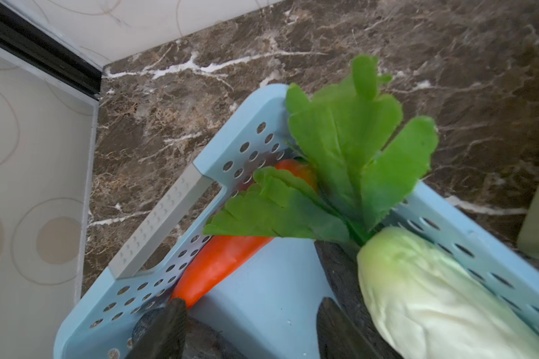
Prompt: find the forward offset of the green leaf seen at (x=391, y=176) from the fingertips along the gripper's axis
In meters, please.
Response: 0.022 m

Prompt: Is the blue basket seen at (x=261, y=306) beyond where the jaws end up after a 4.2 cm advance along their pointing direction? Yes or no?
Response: yes

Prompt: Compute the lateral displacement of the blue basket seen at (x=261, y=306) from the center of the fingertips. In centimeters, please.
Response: right by 1.0 cm

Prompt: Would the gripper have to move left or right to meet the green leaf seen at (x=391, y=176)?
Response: right

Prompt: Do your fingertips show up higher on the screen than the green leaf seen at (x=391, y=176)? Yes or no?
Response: no

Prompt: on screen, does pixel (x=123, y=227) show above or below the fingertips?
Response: above

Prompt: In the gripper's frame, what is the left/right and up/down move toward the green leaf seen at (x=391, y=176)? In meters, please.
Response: right by 0.059 m and up by 0.048 m

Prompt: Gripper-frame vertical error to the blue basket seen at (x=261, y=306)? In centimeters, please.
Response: down by 7.7 cm

